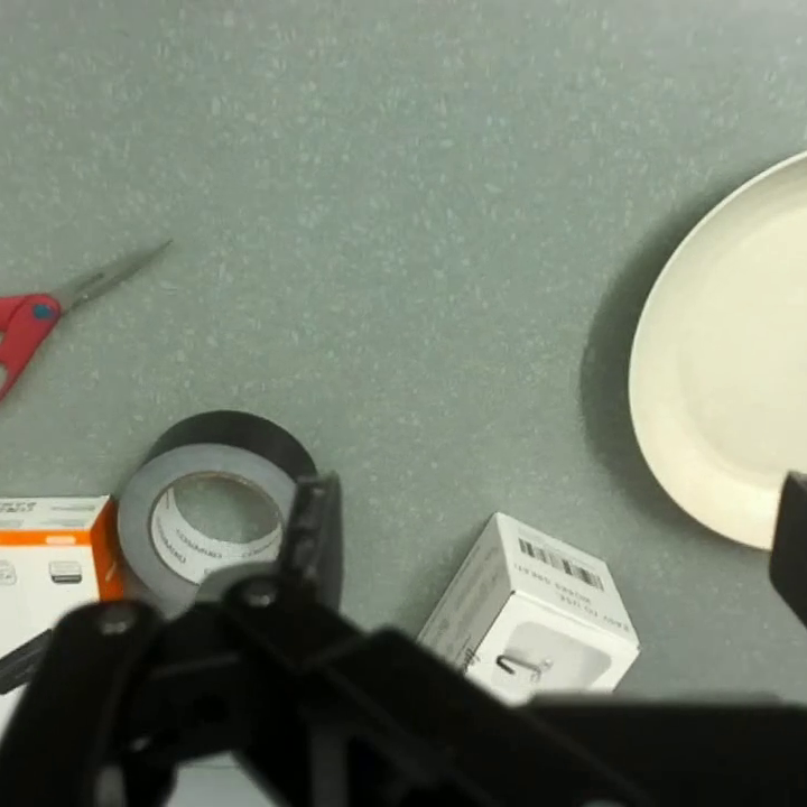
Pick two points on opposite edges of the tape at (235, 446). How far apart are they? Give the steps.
Actual size ≈ 12.2 cm
Edge pixels: (122, 550), (302, 447)
Size in pixels = √((302 - 122)² + (550 - 447)²) = 207 px
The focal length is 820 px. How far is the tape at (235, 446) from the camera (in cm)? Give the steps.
Depth = focal length × actual size / size in pixels = 820 × 12.2 / 207 = 48.3 cm
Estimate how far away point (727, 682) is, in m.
0.599
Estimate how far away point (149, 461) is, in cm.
46.3
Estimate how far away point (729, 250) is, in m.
0.473
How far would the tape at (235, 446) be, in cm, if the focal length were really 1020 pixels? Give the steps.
Depth = focal length × actual size / size in pixels = 1020 × 12.2 / 207 = 60.1 cm
